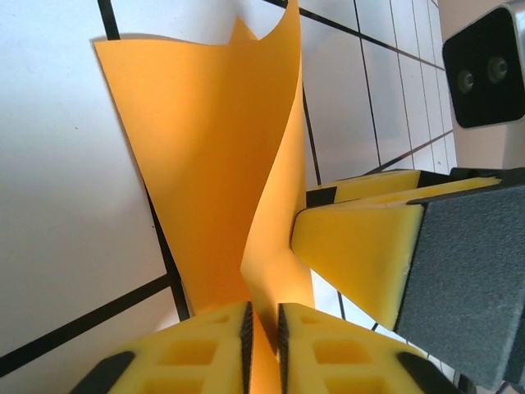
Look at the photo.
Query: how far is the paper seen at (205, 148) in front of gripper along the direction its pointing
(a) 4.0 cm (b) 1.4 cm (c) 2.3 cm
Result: (a) 4.0 cm
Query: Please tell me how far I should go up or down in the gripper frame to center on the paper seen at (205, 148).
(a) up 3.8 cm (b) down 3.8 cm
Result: (a) up 3.8 cm
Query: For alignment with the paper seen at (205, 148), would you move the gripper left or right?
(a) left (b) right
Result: (a) left
